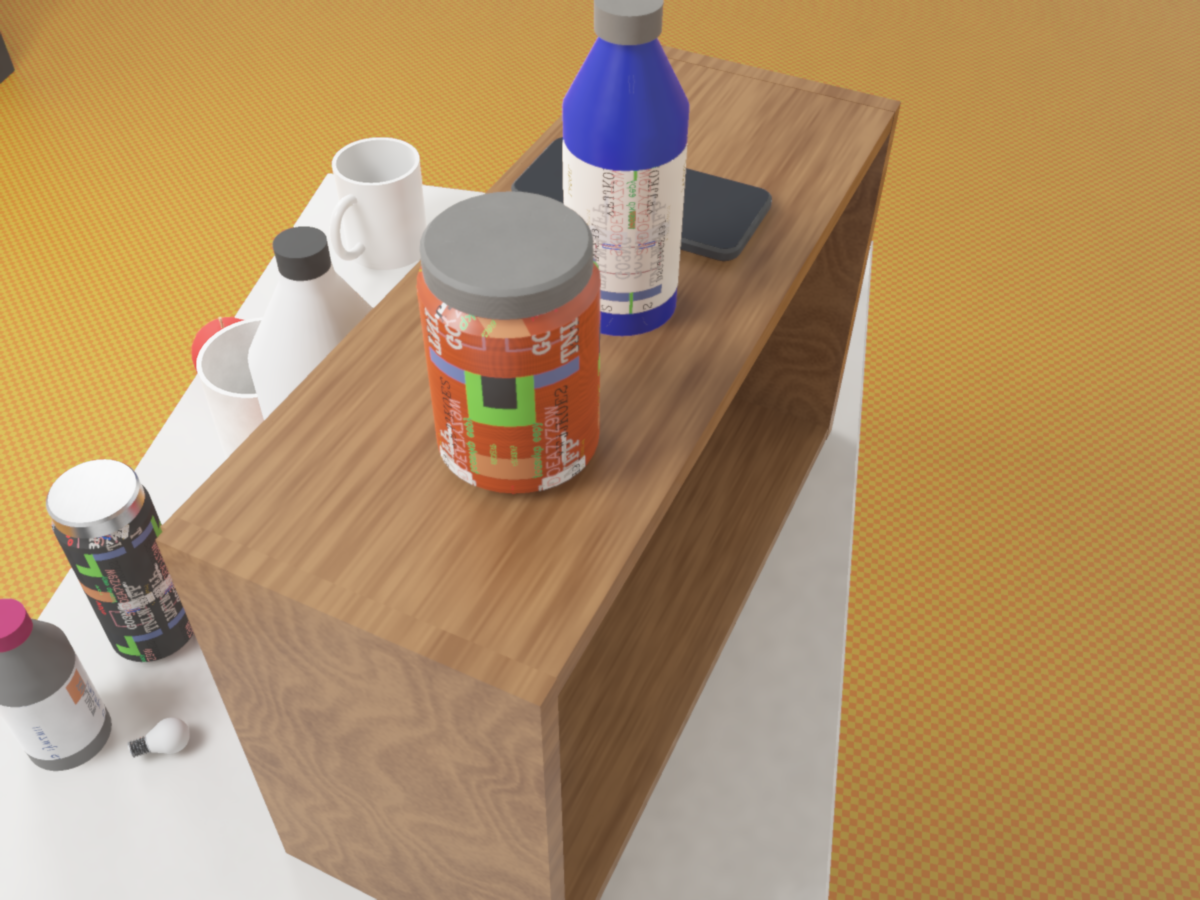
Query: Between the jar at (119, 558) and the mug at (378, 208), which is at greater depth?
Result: Out of the jar at (119, 558) and the mug at (378, 208), the one further from the camera is the mug.
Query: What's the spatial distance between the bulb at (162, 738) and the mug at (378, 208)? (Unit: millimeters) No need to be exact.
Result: From the bulb at (162, 738) to the mug at (378, 208) it is 531mm.
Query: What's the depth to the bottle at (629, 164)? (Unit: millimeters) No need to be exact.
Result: The distance from the camera to the bottle at (629, 164) is 533mm.
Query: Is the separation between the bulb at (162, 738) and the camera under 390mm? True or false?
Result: false
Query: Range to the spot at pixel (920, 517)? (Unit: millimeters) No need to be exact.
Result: The spot at pixel (920, 517) is at a depth of 1731mm.
